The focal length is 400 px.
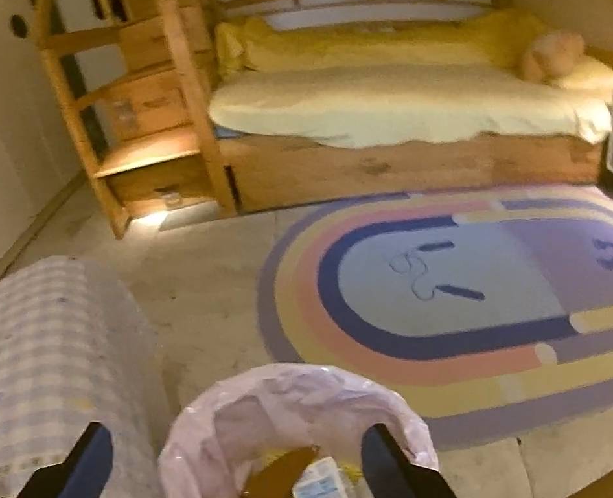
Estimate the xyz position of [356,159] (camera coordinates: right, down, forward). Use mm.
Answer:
(171, -298, 1299)

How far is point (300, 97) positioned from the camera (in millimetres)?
1244

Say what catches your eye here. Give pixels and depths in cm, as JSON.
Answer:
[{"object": "lined bin", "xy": [192, 470], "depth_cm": 35.6}, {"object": "blue-and-white carton", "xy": [318, 497], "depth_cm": 42.6}]

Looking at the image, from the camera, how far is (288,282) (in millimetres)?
1042

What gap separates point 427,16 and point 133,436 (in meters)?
2.79

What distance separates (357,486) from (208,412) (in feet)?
0.69

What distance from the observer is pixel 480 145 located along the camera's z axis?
4.186 feet

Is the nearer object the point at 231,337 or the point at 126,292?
the point at 126,292

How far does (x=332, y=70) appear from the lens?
171.8cm

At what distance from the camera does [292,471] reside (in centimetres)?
46.4

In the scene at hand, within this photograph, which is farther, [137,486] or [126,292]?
[126,292]

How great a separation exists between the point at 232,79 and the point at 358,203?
2.623 ft

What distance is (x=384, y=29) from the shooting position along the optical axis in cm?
231.3

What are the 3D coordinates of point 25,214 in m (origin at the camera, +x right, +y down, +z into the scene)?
(-1.355, -0.235, 1.618)

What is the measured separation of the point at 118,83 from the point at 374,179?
3.559 ft

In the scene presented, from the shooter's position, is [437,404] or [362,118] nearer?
[437,404]

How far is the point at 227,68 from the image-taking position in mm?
1814

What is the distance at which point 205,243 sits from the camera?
4.201ft
